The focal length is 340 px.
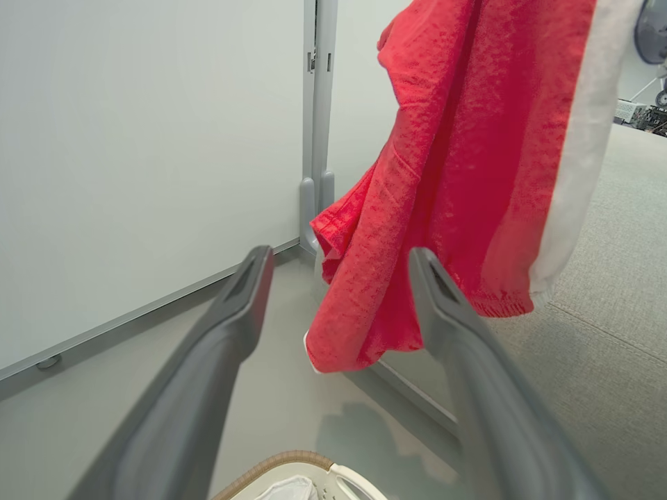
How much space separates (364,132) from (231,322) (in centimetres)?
84.6

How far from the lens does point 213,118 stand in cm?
56.3

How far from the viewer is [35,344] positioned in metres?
0.530

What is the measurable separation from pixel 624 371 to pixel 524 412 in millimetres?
351

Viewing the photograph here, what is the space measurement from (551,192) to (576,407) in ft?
0.932

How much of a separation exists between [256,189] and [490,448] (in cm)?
68.1

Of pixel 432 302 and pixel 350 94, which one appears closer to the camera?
pixel 432 302

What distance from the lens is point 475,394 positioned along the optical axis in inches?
2.99

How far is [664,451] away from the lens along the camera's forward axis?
0.299 m

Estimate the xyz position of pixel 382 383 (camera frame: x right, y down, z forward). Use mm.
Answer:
(92, 245, 627)

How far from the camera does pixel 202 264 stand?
0.695 metres

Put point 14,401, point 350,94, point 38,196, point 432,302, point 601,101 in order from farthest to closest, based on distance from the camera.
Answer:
point 350,94
point 14,401
point 38,196
point 601,101
point 432,302

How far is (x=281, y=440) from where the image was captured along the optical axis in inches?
21.02

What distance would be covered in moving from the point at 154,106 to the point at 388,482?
2.129 feet

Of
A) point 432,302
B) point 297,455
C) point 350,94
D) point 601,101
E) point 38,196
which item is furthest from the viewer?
point 350,94

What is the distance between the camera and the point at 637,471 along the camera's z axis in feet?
1.037

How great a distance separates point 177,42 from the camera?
0.468m

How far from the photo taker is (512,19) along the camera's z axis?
16.4 centimetres

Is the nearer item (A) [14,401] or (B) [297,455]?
(B) [297,455]

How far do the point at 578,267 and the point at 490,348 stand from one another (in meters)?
0.368

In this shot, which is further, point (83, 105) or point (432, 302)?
point (83, 105)

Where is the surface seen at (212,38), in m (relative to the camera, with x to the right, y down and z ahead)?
(-0.183, -0.323, 0.499)

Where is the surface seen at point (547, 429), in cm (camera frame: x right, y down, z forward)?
(4.1, 3.5, 6.5)
